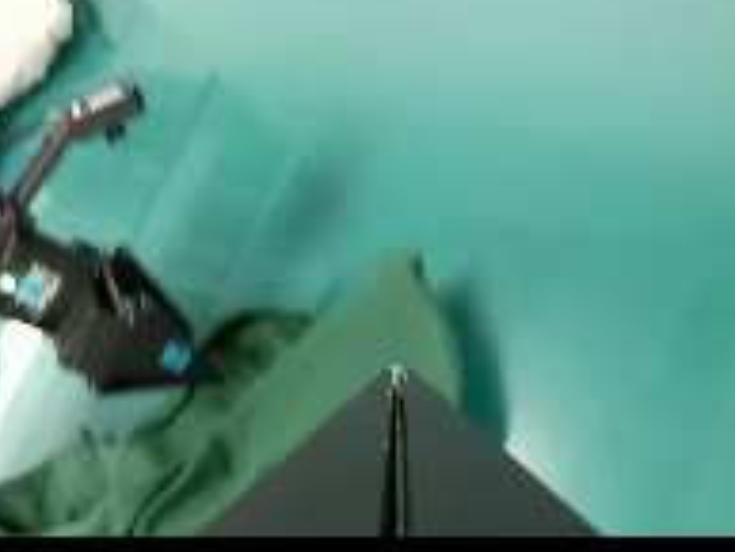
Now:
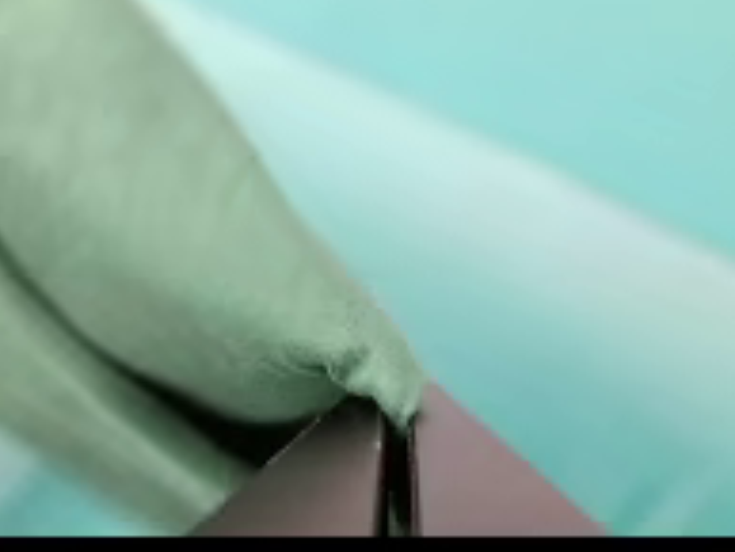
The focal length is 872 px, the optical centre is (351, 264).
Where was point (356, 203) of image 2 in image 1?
[342, 22]
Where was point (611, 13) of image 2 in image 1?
out of view
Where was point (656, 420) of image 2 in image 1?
[724, 124]
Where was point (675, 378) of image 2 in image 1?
out of view
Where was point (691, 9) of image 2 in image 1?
out of view
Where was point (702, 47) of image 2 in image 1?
out of view
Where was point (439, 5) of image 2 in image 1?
out of view
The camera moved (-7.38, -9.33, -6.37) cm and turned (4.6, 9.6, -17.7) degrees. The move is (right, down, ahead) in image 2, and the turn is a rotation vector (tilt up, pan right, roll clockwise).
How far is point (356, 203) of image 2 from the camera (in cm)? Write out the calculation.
Same point in image 1: (342, 22)
Lens distortion: small
Corrected for the turn = (342, 22) rotated by (-4.6, -9.6, 17.7) degrees = (261, 79)
Disparity in y = 79 - 203 = -124 px
Pixels from centre = 79 - 264 = -185 px
Depth = (focal length * move down - pixels from centre * move ahead) / disparity = (872 * (-9.33) - (-185) * (-6.37)) / (-124) = (-8135.76 - 1178.45) / (-124) = -9314.21 / (-124) = 75.1 cm
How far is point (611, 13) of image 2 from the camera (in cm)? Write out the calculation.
Same point in image 1: out of view, so can't triangulate
Depth by eye ~ 80.3 cm
